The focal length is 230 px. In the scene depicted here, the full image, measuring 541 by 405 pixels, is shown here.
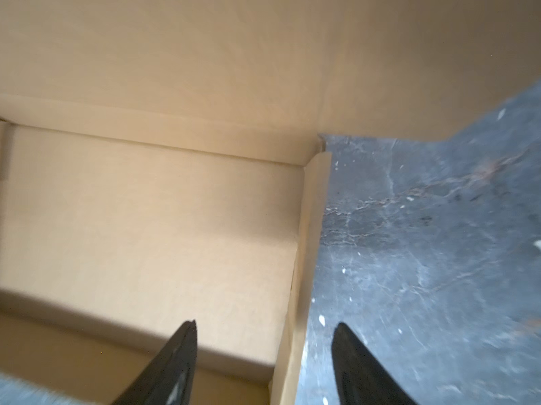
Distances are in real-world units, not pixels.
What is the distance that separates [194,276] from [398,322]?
15.5 cm

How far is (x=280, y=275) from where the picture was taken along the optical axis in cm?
17.4

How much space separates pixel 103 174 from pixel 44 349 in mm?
135

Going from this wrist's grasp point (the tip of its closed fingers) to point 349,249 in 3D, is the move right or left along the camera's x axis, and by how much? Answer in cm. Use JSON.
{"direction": "right", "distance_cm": 6.1}

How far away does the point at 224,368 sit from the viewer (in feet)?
0.579

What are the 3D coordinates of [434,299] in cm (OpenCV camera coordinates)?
(11.5, 6.4, 16.2)

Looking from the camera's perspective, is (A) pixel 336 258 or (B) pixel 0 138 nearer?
(A) pixel 336 258

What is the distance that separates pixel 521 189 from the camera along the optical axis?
0.158 meters

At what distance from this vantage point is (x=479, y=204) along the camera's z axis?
0.160 metres

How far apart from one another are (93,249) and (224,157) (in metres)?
0.136

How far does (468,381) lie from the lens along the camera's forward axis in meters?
0.159

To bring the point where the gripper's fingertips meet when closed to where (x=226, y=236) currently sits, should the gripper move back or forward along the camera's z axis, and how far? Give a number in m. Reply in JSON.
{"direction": "forward", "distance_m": 0.084}

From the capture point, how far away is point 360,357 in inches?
2.90

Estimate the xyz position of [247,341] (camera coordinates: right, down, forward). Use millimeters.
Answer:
(-18, 101, 175)

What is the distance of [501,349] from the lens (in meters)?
0.157

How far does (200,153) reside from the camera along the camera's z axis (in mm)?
182

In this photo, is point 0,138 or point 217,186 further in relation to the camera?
point 0,138

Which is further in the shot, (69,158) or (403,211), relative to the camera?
(69,158)

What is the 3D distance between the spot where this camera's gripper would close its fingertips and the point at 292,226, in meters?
0.088

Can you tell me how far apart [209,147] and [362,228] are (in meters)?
0.126

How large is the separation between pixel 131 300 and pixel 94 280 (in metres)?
0.038

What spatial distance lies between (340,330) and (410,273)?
105mm

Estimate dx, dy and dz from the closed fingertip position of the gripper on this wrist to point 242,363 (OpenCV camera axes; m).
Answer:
(-0.018, 0.066, 0.081)

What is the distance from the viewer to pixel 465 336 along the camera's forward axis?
0.524 feet

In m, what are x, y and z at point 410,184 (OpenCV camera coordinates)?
(0.100, -0.012, 0.165)
